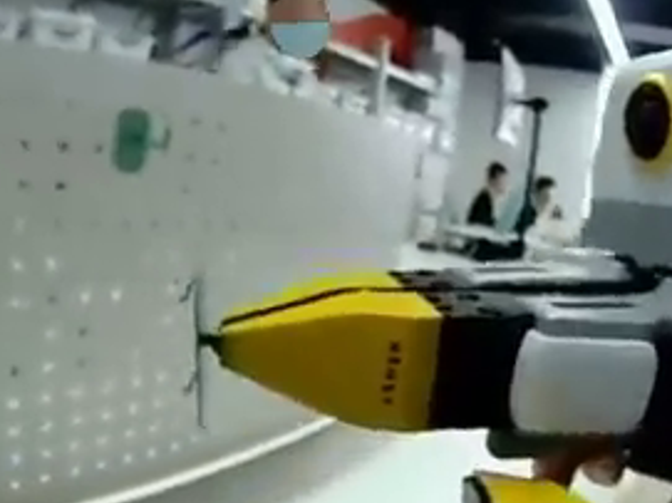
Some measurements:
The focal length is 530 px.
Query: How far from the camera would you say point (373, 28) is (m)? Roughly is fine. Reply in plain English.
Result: Depth: 4.21 m.
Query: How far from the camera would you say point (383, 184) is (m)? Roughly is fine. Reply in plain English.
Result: Depth: 0.60 m.
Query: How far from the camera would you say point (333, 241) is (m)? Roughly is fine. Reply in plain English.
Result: Depth: 0.55 m.
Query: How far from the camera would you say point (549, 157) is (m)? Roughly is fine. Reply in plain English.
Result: Depth: 5.11 m.
